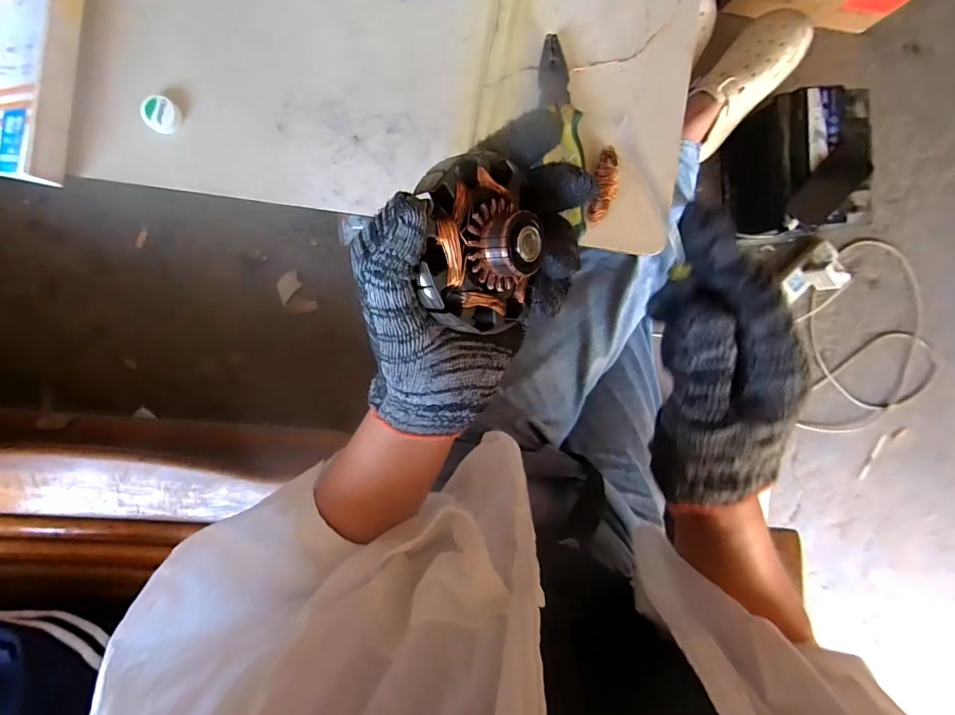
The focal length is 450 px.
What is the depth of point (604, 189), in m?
0.460
